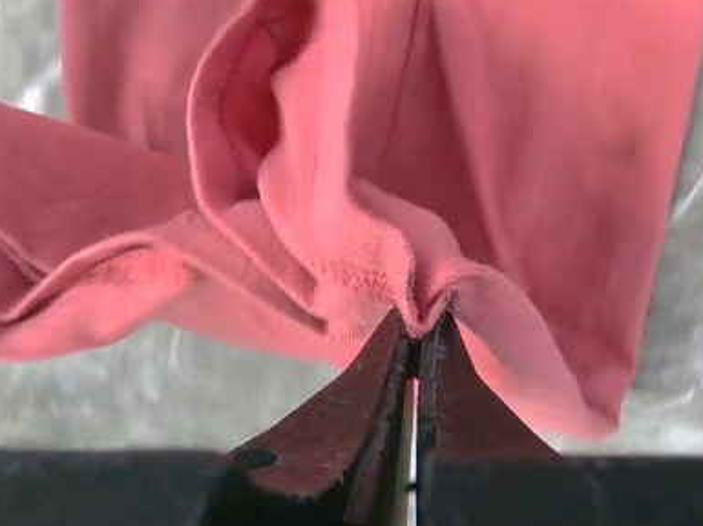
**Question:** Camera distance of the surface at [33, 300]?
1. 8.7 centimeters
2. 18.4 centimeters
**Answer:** 2. 18.4 centimeters

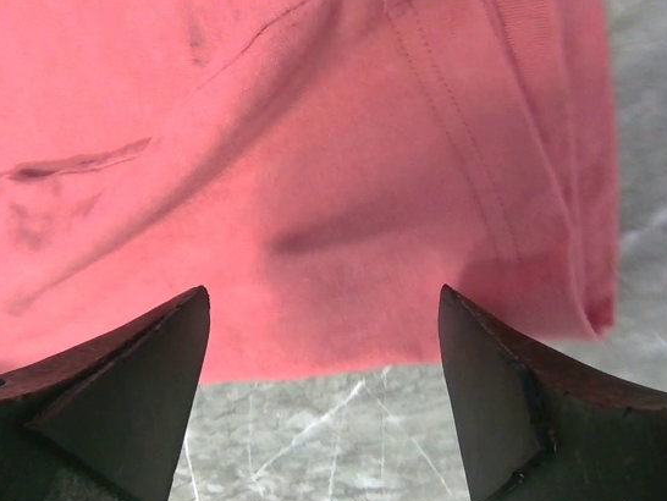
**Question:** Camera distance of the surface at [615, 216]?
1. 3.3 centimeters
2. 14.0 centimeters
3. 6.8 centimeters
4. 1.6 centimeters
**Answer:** 2. 14.0 centimeters

